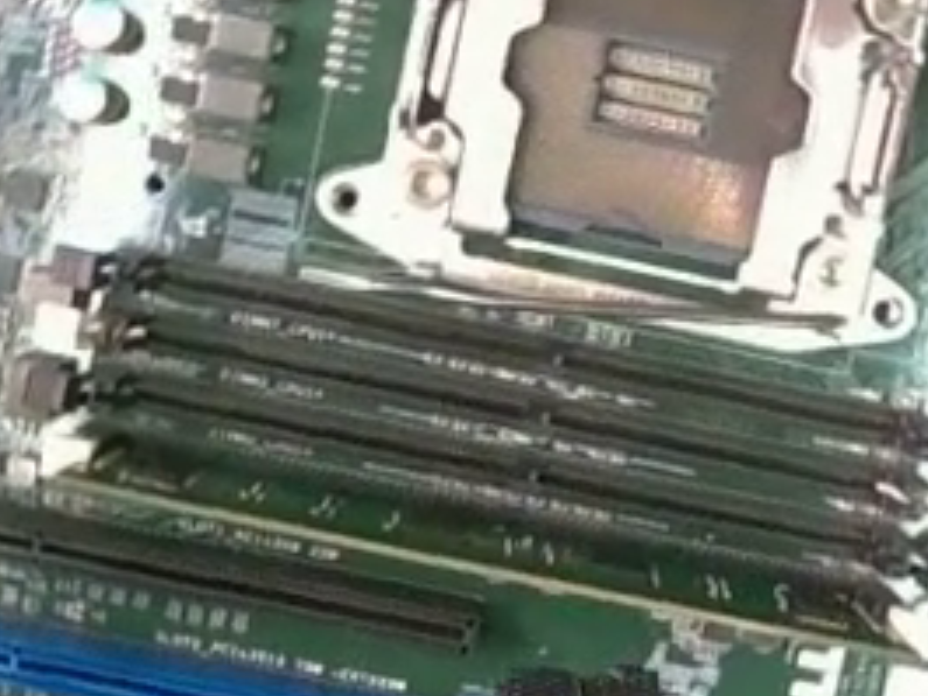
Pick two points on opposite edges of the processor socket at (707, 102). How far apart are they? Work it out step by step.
Physical size ≈ 8.4 cm
Edge pixels: (411, 41), (901, 143)
Size in the image = sqrt((901 - 411)^2 + (143 - 41)^2) = 501 px
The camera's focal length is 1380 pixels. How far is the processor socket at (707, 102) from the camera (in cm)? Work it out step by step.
Distance from the camera = focal length * physical size / size in the image = 1380 * 8.4 / 501 = 23.1 cm
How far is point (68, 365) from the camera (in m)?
0.224
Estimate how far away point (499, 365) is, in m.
0.237
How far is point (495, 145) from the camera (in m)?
0.229
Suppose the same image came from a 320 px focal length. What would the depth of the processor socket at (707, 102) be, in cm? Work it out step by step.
Distance from the camera = focal length * physical size / size in the image = 320 * 8.4 / 501 = 5.4 cm
